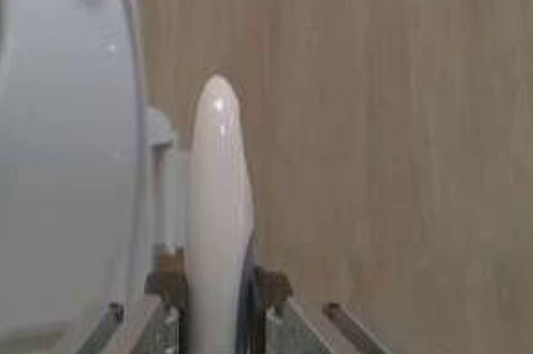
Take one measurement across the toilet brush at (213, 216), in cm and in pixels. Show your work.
Actual span ≈ 2.0 cm
Edge pixels: (187, 216), (253, 218)
Span in pixels = √((253 - 187)² + (218 - 216)²) = 66 px
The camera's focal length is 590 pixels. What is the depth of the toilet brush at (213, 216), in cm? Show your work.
Depth = focal length · actual span / span in pixels = 590 · 2.0 / 66 = 17.9 cm
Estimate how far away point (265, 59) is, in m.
0.683
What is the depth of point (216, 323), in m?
0.171
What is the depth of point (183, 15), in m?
0.787
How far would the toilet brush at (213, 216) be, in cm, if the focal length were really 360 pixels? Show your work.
Depth = focal length · actual span / span in pixels = 360 · 2.0 / 66 = 10.9 cm
